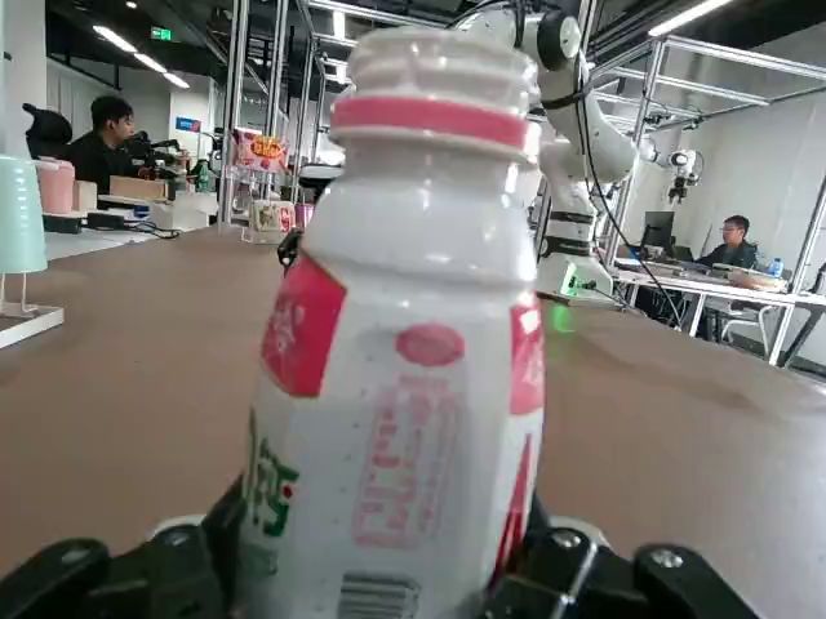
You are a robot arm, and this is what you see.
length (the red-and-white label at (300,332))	0.023 m
